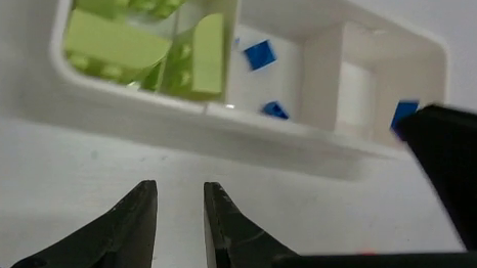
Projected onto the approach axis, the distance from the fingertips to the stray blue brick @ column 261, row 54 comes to 14.5 centimetres.
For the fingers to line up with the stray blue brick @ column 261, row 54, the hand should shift 4.9 centimetres right.
